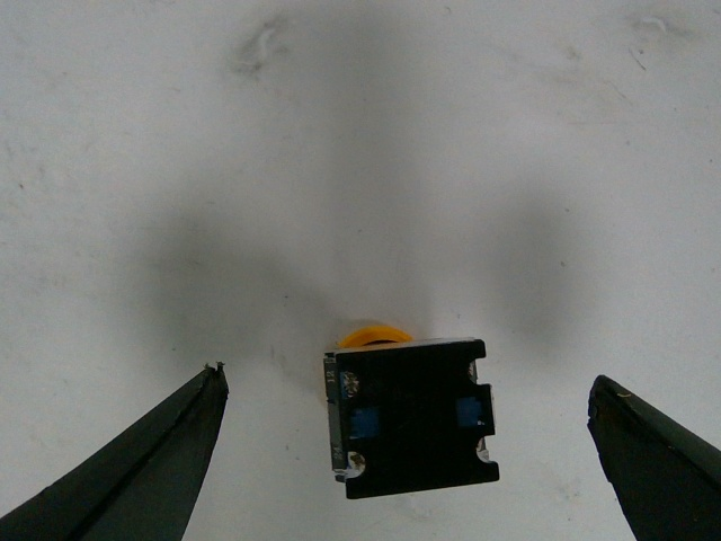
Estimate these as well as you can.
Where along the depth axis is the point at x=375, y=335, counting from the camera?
161 mm.
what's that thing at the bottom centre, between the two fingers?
It's a small, black, roughly square part with notched sides and a yellow-orange rounded piece showing behind it.
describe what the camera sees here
Two dark gripper fingers sit either side of a small black square part with a bit of yellow-orange behind it, on a scuffed whitish surface.
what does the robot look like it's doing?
Probably lining up to grasp a small part
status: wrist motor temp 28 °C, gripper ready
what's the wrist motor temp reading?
28 °C
